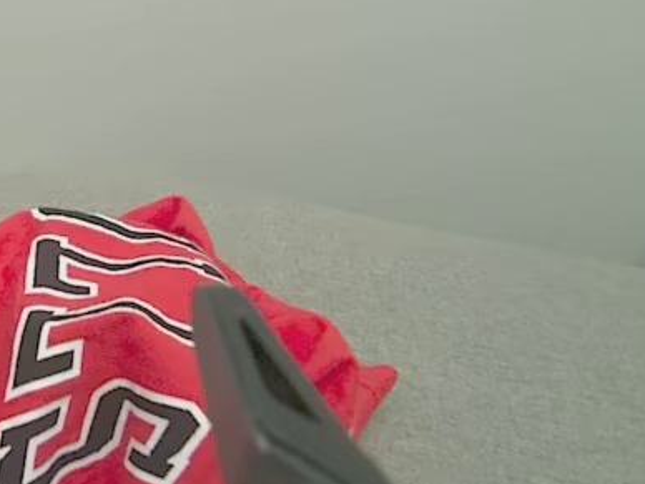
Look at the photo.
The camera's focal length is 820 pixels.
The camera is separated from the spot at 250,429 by 8.1 centimetres.
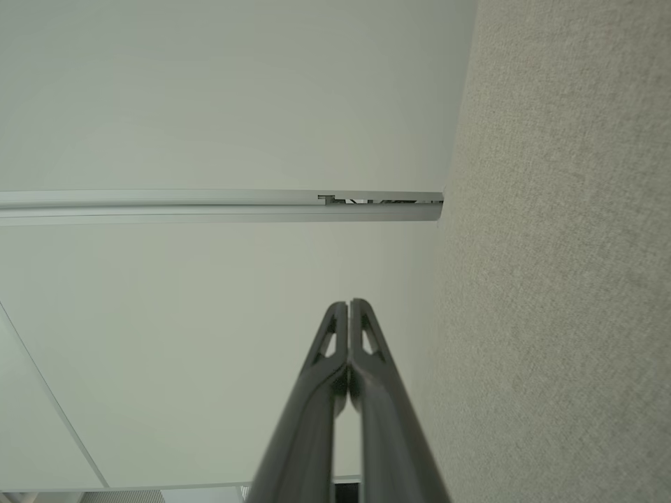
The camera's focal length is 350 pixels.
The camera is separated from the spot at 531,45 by 24.4 centimetres.
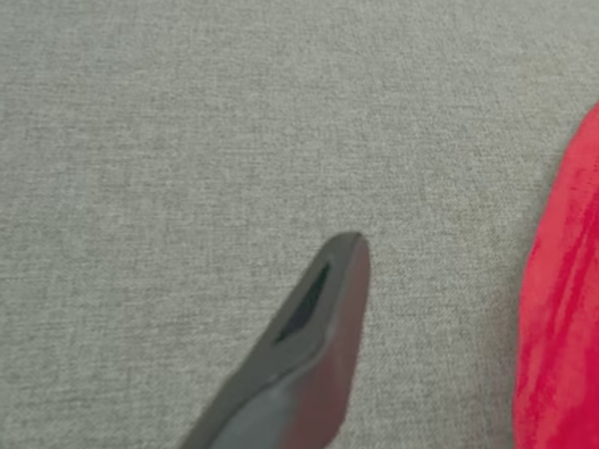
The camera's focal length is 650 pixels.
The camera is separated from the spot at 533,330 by 16.0 centimetres.
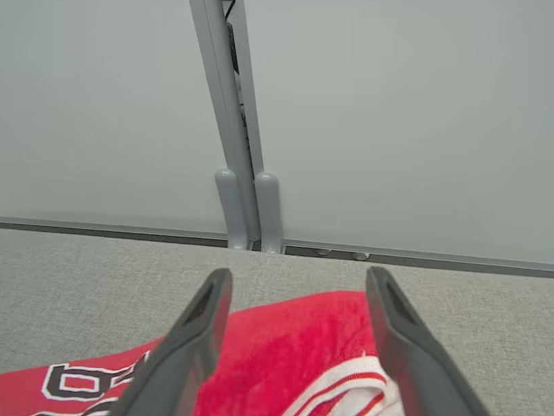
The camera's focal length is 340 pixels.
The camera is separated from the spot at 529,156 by 48.0 centimetres.
